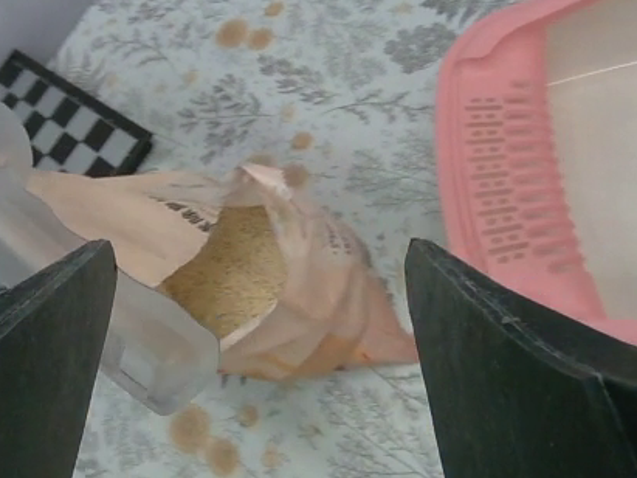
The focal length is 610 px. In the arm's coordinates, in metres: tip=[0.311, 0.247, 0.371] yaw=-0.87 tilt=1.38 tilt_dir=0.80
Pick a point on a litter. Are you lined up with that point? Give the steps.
Litter: pixel (234, 272)
Going straight down, the gripper lands at: (481, 413)
Offset right in the picture ≈ -0.147 m
Offset up in the picture ≈ 0.095 m
Picture right, in the arm's axes = (cos(yaw), sin(yaw)) = (cos(-0.87), sin(-0.87)) = (0.645, -0.764)
Picture up, in the arm's axes = (-sin(yaw), cos(yaw)) = (0.764, 0.645)
Move = offset right * picture right + offset up * picture up = -0.147 * (0.645, -0.764) + 0.095 * (0.764, 0.645) = (-0.022, 0.174) m
Target = tip + move = (0.311, 0.247) + (-0.022, 0.174) = (0.289, 0.421) m
Distance to move = sqrt((-0.022)^2 + 0.174^2) = 0.175 m
Lined up (within 0.02 m)? 0.175 >= 0.02, so no
